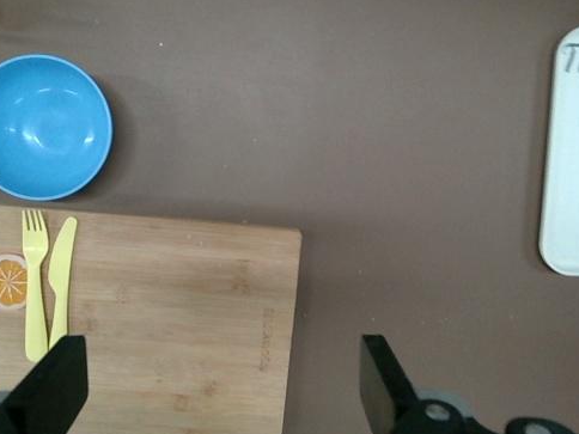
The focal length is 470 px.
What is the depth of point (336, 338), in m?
0.50
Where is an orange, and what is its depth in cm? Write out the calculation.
Location: (4, 277)
Edges: (4, 254), (4, 309)
Apparent size = 309 - 254 = 55 px
Real size ≈ 5.7 cm
Depth = focal length · real size / apparent size = 470 · 5.7 / 55 = 48.7 cm
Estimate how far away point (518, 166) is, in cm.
50.0
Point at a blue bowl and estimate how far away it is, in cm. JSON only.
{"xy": [38, 117], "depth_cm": 46.4}
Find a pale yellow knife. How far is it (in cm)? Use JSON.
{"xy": [60, 267], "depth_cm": 47.1}
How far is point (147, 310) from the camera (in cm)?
47.9
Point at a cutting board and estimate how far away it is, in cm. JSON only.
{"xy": [182, 305], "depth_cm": 48.0}
